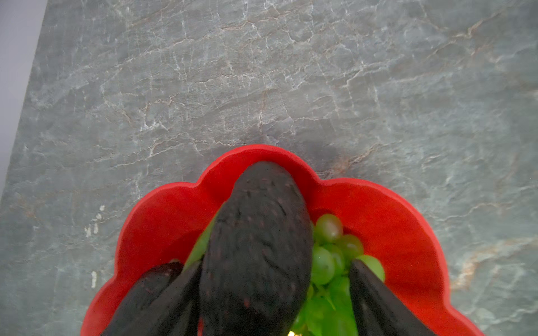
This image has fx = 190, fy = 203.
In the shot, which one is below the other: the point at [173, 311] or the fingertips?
The point at [173, 311]
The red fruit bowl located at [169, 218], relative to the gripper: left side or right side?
Left
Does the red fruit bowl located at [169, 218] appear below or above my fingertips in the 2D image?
Above
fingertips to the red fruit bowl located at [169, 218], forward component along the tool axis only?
5.8 centimeters
